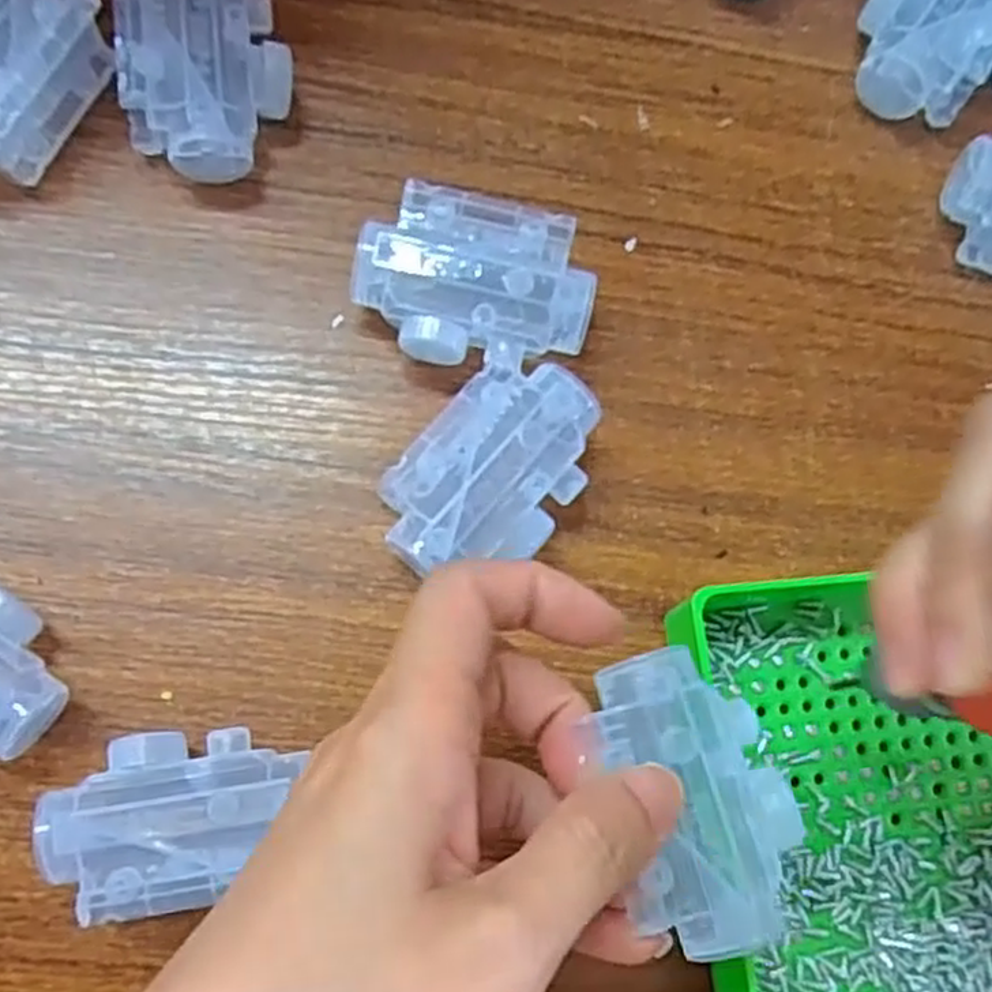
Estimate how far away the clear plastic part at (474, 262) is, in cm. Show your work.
Endpoints: (351, 277), (596, 277)
Physical size ≈ 7.3 cm
Apparent size = 596 - 351 = 245 px
Focal length ≈ 940 px
Depth = focal length · physical size / apparent size = 940 · 7.3 / 245 = 28.0 cm
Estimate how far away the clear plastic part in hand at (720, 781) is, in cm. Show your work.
Endpoints: (662, 647), (736, 957)
Physical size ≈ 7.5 cm
Apparent size = √((736 - 662)² + (957 - 647)²) = 319 px
Depth = focal length · physical size / apparent size = 940 · 7.5 / 319 = 22.1 cm
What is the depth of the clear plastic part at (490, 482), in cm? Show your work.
Endpoints: (580, 380), (411, 569)
Physical size ≈ 7.4 cm
Apparent size = √((580 - 411)² + (569 - 380)²) = 254 px
Depth = focal length · physical size / apparent size = 940 · 7.4 / 254 = 27.4 cm
